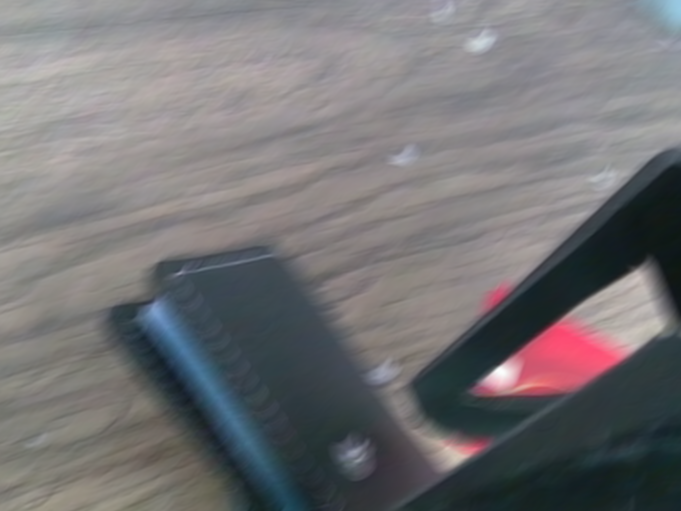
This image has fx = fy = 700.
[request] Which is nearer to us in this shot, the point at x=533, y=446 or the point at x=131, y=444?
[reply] The point at x=533, y=446
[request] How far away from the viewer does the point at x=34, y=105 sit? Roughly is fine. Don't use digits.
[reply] Two hundred one millimetres
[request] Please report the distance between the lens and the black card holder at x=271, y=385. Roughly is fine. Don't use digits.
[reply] One hundred thirty millimetres
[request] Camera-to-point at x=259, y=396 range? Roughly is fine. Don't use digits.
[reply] One hundred twenty-four millimetres
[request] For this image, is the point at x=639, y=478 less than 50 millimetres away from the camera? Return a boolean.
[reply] False
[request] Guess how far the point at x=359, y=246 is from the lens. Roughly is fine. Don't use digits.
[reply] Two hundred sixteen millimetres
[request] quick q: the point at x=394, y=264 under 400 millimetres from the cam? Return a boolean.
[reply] True
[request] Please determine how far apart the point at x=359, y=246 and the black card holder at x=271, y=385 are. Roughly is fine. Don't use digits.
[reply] Ninety-two millimetres
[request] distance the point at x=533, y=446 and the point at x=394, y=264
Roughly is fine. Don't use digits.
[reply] One hundred thirty-six millimetres
